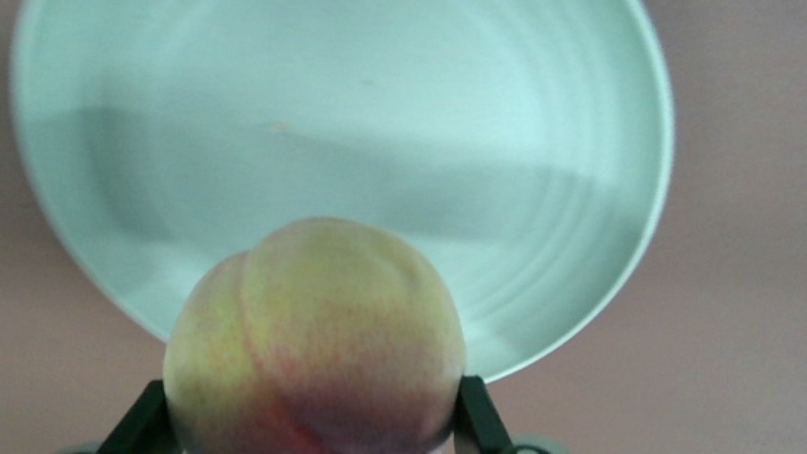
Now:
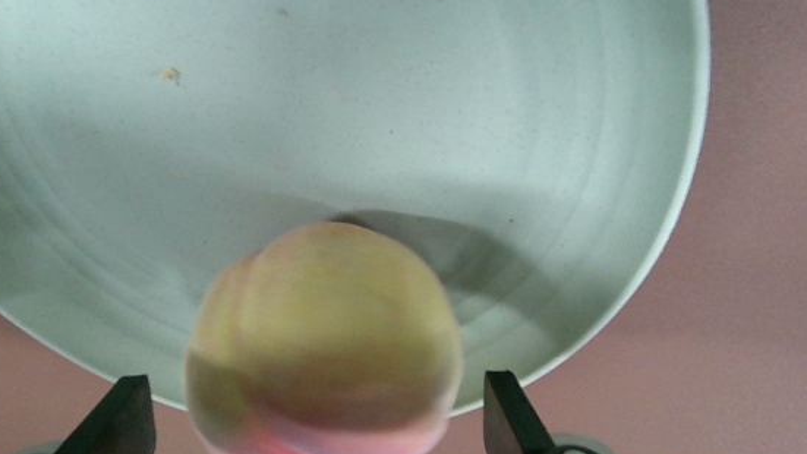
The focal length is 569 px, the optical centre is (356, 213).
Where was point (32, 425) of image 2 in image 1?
[124, 404]
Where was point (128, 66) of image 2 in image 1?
[245, 120]
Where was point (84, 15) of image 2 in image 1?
[216, 83]
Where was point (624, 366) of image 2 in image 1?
[616, 340]
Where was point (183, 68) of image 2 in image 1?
[289, 121]
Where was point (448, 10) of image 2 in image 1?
[490, 83]
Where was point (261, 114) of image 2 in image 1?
[345, 154]
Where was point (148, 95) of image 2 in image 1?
[259, 141]
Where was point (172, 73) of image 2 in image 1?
[279, 125]
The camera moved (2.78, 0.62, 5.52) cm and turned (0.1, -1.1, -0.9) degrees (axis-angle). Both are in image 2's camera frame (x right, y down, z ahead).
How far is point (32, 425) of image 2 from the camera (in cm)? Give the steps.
In image 1: (124, 404)
Lens distortion: small
Corrected for the turn = (124, 404) rotated by (-0.1, 1.1, 0.9) degrees = (134, 400)
Parallax in x = 134 - 32 = 102 px
Pixels from centre = 134 - 356 = -222 px
Depth = (focal length * move right - pixels from centre * move ahead) / parallax = (569 * 2.78 - (-222) * 5.52) / 102 = (1581.82 - (-1225.44)) / 102 = 2807.26 / 102 = 27.5 cm
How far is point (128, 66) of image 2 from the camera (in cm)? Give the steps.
In image 1: (245, 120)
Lens distortion: small
Corrected for the turn = (245, 120) rotated by (-0.1, 1.1, 0.9) degrees = (258, 120)
Parallax in x = 258 - 128 = 130 px
Pixels from centre = 258 - 356 = -98 px
Depth = (focal length * move right - pixels from centre * move ahead) / parallax = (569 * 2.78 - (-98) * 5.52) / 130 = (1581.82 - (-540.96)) / 130 = 2122.78 / 130 = 16.3 cm
